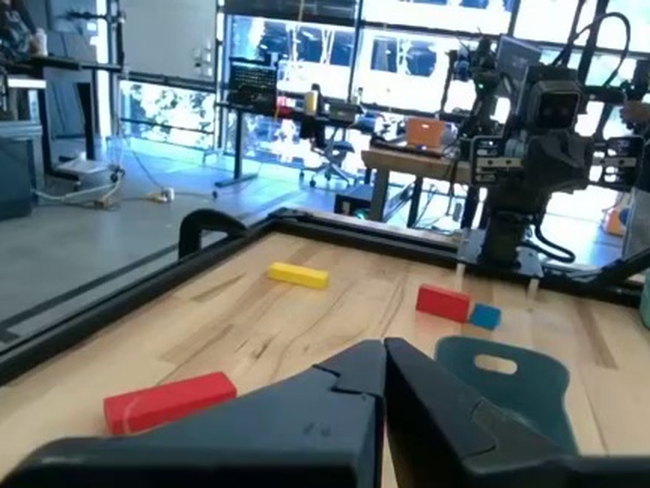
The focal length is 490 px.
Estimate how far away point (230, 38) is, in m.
4.588
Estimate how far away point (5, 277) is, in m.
2.423
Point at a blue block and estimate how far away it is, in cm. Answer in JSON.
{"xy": [486, 317], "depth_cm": 57.5}
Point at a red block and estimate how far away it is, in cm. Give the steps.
Position in the image: (142, 408)
Opposite edges: (105, 419), (234, 388)
Apparent size = √((234 − 105)² + (419 − 388)²) = 133 px
Actual size ≈ 9.2 cm
Depth = focal length × actual size ÷ apparent size = 490 × 9.2 ÷ 133 = 33.9 cm
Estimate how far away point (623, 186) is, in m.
0.562
